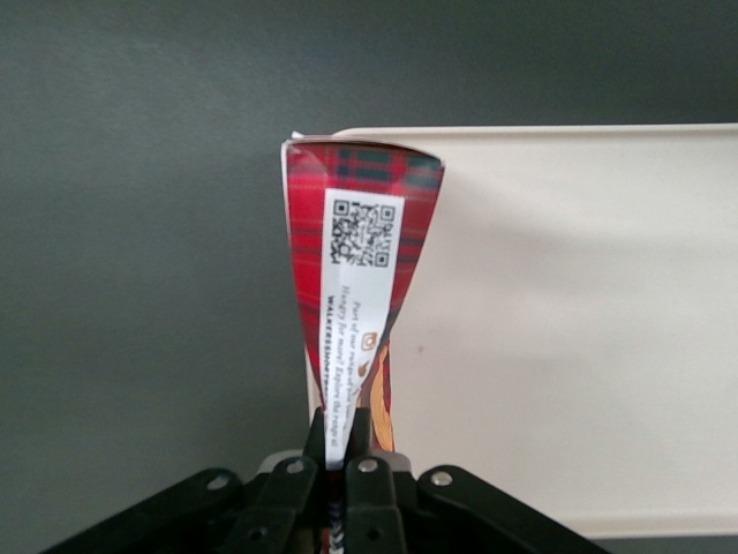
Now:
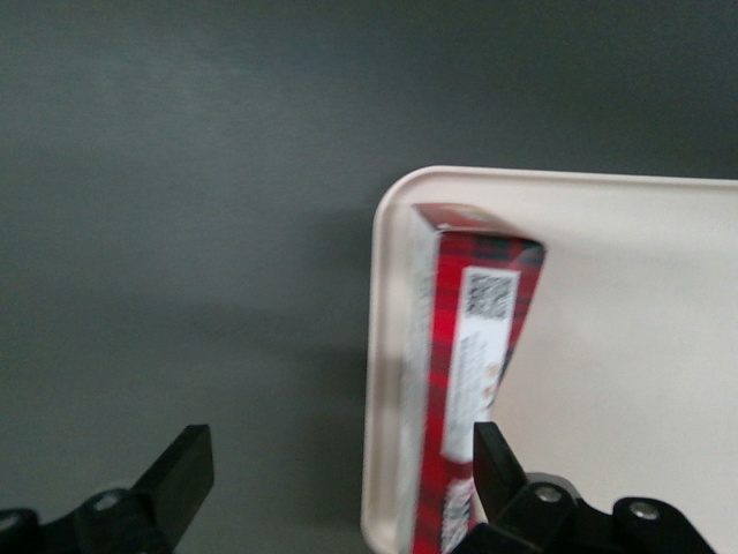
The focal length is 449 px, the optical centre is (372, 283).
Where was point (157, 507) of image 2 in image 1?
on the gripper
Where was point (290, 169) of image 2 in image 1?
[208, 143]
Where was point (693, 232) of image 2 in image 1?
[625, 183]
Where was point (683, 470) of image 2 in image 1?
[640, 431]
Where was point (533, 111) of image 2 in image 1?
[450, 67]
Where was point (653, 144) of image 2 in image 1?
[575, 95]
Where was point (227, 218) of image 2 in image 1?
[149, 198]
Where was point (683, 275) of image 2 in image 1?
[620, 227]
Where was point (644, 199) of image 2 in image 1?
[572, 151]
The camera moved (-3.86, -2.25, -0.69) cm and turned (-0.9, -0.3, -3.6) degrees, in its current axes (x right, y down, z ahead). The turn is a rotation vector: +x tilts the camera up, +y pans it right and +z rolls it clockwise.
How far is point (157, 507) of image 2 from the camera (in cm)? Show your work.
In image 1: it moves with the camera, so can't triangulate
Depth by eye ~ 11.2 cm
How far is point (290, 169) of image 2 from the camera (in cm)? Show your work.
In image 1: (208, 143)
Lens distortion: small
With the camera's turn undone = (208, 143) rotated by (0.9, 0.3, 3.6) degrees = (219, 125)
Disparity in x = 219 - 290 = -71 px
Pixels from centre = 219 - 372 = -153 px
Depth = (focal length * move right - pixels from centre * move ahead) / disparity = (449 * (-3.86) - (-153) * (-0.69)) / (-71) = (-1733.14 - 105.57) / (-71) = -1838.71 / (-71) = 25.9 cm
